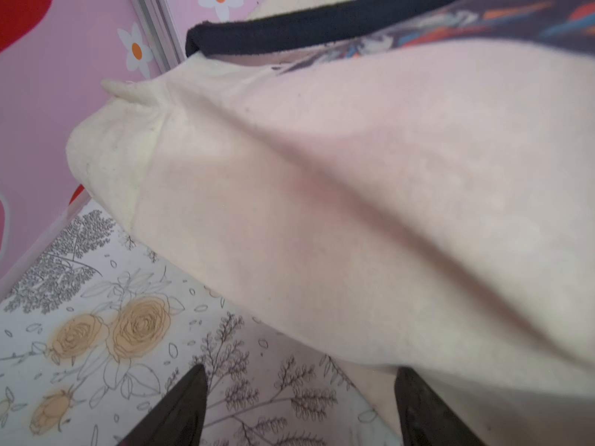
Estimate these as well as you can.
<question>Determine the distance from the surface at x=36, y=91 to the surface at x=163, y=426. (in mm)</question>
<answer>318 mm</answer>
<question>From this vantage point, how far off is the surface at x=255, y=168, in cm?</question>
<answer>9.1 cm</answer>
